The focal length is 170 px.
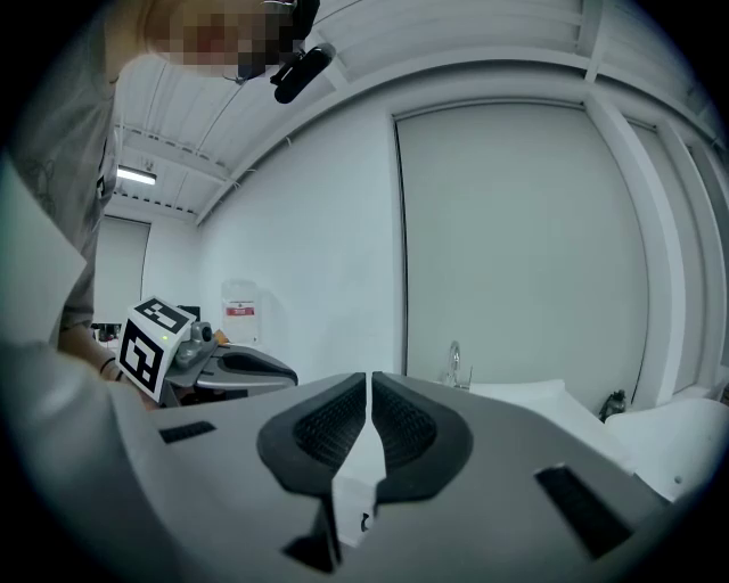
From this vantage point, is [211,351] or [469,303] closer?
[211,351]

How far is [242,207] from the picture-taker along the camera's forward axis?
5.216 ft

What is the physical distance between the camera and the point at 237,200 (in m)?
1.69

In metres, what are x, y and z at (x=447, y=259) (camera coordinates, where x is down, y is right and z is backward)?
(-0.160, 0.399, -0.801)

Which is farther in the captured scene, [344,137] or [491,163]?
[344,137]

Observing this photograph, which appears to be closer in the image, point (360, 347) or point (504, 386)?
point (504, 386)

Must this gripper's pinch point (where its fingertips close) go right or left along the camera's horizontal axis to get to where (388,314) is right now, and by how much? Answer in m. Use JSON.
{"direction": "right", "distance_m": 0.110}

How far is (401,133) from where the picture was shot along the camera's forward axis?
3.037ft

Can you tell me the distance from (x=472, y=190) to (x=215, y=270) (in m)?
2.80

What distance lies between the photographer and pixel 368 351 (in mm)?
816

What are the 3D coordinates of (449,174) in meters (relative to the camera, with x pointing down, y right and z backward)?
(-0.648, 0.459, -0.795)

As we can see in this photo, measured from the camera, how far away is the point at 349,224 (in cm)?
89.9

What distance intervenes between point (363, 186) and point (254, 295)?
3.418 feet

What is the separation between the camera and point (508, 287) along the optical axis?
664 mm

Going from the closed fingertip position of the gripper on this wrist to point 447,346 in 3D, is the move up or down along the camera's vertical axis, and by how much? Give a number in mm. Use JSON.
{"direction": "down", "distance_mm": 220}

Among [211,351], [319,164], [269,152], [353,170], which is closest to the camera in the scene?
[211,351]

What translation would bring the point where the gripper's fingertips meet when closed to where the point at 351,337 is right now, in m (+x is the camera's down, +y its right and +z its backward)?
(0.185, -0.071, -0.756)

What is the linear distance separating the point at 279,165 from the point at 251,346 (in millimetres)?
1591

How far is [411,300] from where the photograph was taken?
2.875ft

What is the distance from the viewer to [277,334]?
114.3 centimetres

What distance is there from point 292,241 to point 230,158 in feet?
5.54

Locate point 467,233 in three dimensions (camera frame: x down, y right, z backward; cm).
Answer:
(-28.4, 49.9, -75.8)

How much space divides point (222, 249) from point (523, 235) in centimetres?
281.7

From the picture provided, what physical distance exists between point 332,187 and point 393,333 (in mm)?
935

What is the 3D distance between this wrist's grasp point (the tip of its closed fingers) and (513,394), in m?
0.79

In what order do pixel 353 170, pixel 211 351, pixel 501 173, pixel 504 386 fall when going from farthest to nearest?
pixel 353 170 > pixel 501 173 > pixel 504 386 > pixel 211 351

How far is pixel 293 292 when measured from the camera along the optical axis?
1.07m
